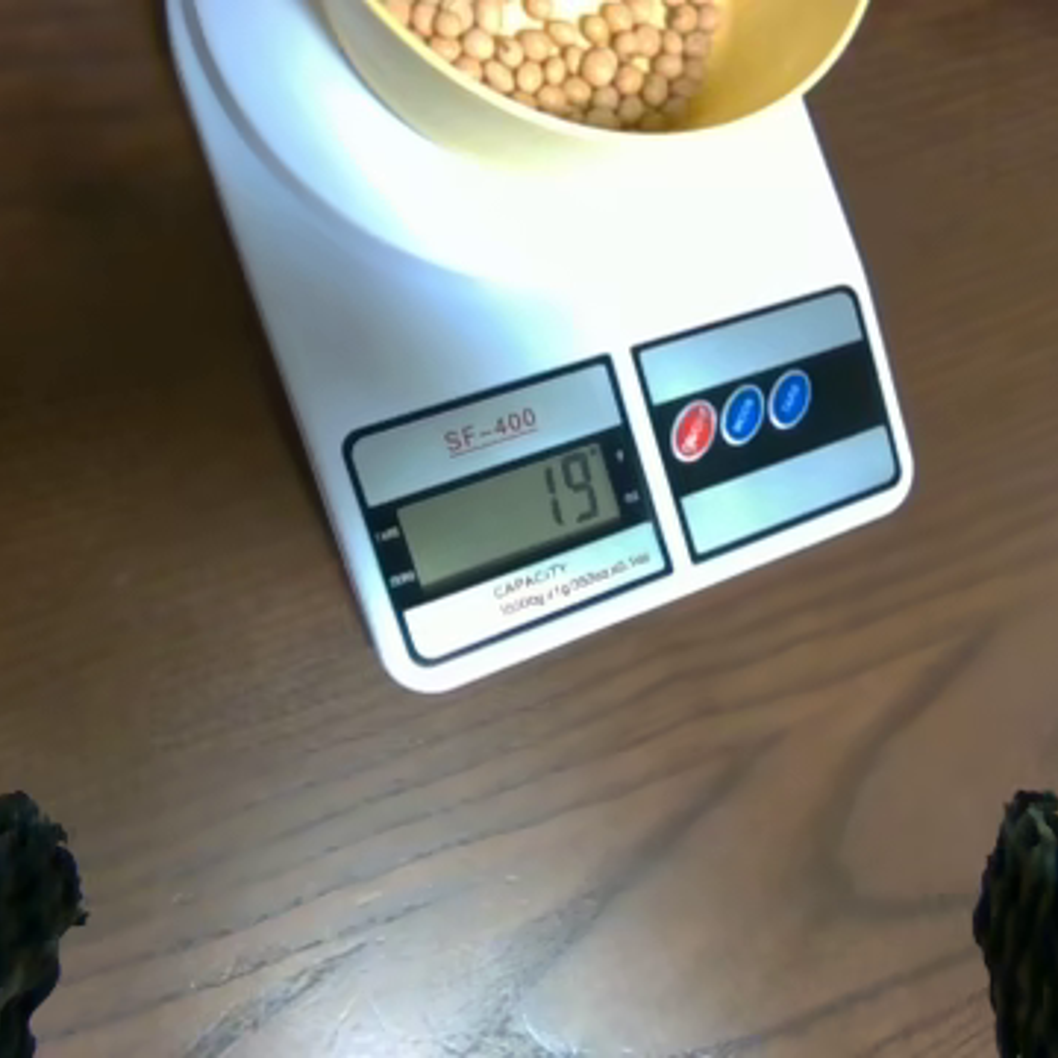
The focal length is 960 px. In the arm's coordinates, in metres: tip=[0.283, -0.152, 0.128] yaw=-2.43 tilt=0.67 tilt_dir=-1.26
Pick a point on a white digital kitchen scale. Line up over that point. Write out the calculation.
White digital kitchen scale: pixel (556, 324)
Spot straight below the gripper: (359, 754)
Offset right in the picture: about 0.039 m
Offset up in the picture: about 0.099 m
Picture right, in the arm's axes = (cos(yaw), sin(yaw)) = (cos(-2.43), sin(-2.43)) = (-0.757, -0.653)
Picture up, in the arm's axes = (-sin(yaw), cos(yaw)) = (0.653, -0.757)
Move = offset right * picture right + offset up * picture up = 0.039 * (-0.757, -0.653) + 0.099 * (0.653, -0.757) = (0.035, -0.100) m
New position = tip + move = (0.283, -0.152) + (0.035, -0.100) = (0.318, -0.252) m
Length of the move = sqrt(0.035^2 + (-0.100)^2) = 0.106 m
Lined up already (within 0.02 m)? 0.106 >= 0.02, so no
